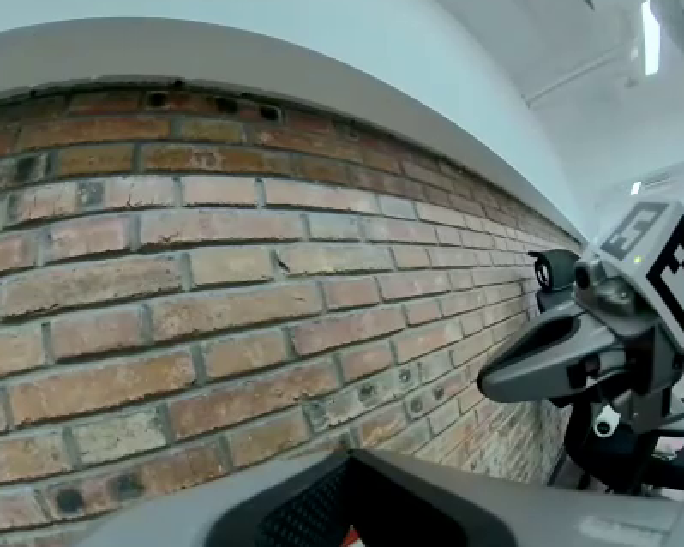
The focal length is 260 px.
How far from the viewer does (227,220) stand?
0.35 metres

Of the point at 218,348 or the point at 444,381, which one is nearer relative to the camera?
the point at 218,348

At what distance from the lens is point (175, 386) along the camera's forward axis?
0.25 m

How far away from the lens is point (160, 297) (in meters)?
0.27

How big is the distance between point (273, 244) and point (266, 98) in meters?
0.30

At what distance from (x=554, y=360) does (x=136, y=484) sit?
0.42 meters

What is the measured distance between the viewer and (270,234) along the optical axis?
381 mm

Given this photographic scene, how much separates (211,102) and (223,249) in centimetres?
27.5

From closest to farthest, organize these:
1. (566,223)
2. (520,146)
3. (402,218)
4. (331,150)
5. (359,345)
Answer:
(359,345)
(331,150)
(402,218)
(520,146)
(566,223)

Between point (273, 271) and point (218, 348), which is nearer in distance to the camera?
point (218, 348)

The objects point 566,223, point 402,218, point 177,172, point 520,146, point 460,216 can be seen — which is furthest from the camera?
point 566,223

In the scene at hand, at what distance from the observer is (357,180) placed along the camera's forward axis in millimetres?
522

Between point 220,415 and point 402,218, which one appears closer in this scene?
point 220,415

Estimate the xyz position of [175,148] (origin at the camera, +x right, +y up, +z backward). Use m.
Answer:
(-0.238, 0.192, -0.335)

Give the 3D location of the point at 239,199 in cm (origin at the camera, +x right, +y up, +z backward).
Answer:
(-14.9, 11.2, -37.0)

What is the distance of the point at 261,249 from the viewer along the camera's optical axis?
1.198 feet

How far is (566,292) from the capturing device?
0.83 m

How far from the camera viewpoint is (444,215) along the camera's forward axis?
68.7 cm

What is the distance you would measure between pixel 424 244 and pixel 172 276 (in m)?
0.51

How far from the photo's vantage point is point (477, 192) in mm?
880

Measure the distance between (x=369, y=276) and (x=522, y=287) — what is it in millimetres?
814

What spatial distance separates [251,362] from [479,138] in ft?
2.48

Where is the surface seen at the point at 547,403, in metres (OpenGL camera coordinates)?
(0.949, -0.548, -0.889)
